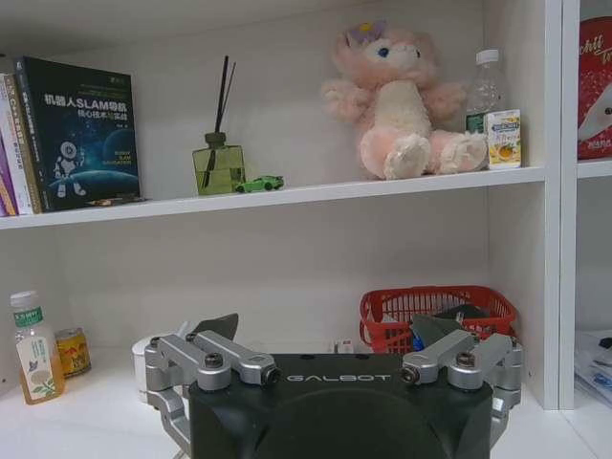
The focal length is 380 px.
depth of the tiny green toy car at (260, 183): 24 cm.
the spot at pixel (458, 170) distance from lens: 21 cm.
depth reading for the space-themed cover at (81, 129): 27 cm.
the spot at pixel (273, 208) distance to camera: 31 cm.
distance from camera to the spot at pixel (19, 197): 26 cm.
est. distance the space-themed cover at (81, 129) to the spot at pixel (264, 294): 19 cm.
